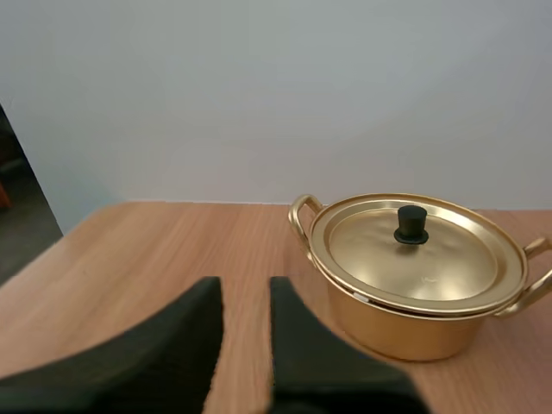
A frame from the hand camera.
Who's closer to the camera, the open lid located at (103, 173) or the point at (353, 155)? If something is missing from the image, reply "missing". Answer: missing
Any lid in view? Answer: yes
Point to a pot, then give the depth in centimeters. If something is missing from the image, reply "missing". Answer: (405, 323), 23.0 centimetres
